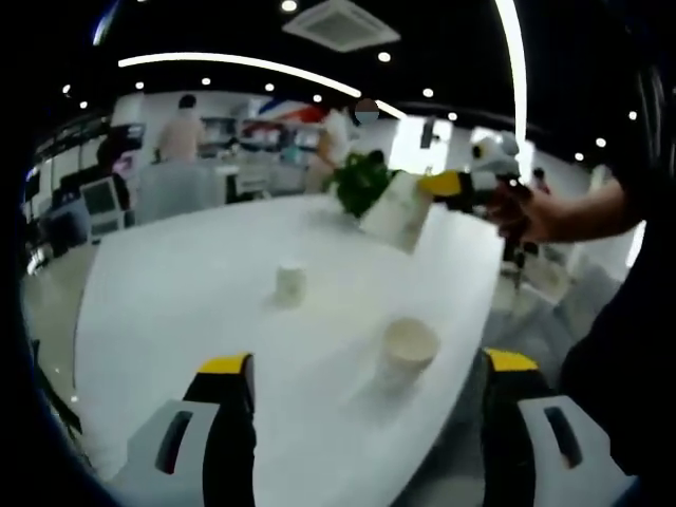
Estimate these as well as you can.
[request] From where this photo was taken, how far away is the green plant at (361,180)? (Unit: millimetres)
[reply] 773 mm
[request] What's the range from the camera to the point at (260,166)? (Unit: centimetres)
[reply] 251.6 cm
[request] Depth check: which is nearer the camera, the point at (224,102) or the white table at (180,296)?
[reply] The white table at (180,296)
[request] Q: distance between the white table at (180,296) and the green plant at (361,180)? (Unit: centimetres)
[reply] 67.4 cm
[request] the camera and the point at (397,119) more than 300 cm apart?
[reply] Yep
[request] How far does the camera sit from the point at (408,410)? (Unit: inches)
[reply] 10.3 in
